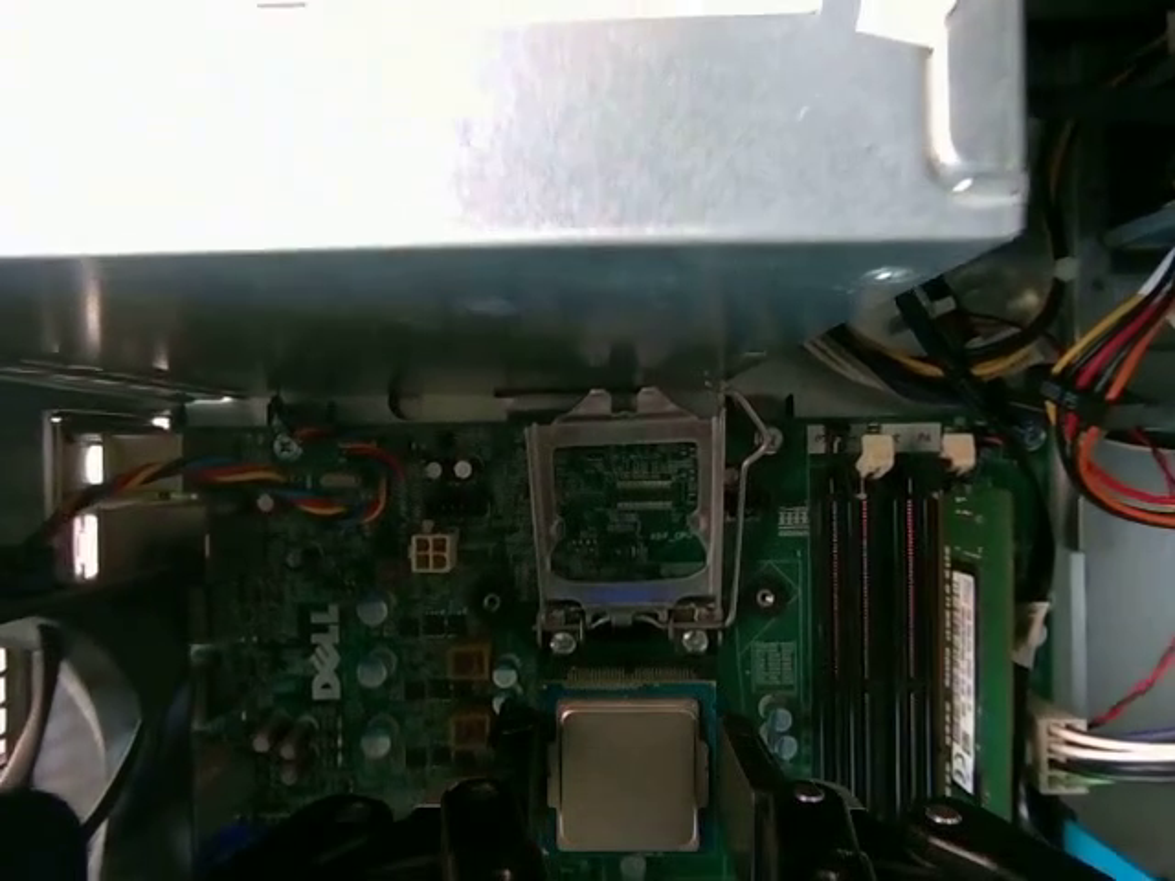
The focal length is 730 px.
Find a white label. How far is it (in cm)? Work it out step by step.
Pixel: (961, 582)
Opposite edges: (963, 573), (963, 788)
Size in pixels = 788 - 573 = 215 px
Physical size ≈ 5.4 cm
Depth = focal length · physical size / size in pixels = 730 · 5.4 / 215 = 18.3 cm
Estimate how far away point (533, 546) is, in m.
0.20
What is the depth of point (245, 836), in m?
0.20
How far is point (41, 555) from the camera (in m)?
0.12
